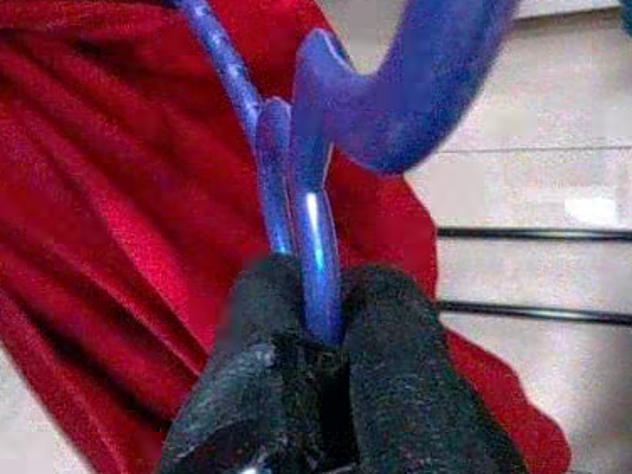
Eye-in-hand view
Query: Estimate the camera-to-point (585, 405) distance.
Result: The camera is 835mm from point (585, 405).
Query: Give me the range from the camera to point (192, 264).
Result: Somewhere near 139mm.
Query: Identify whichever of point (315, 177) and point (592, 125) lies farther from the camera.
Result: Point (592, 125) is the farther one.
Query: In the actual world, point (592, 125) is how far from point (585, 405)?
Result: Somewhere around 445mm.
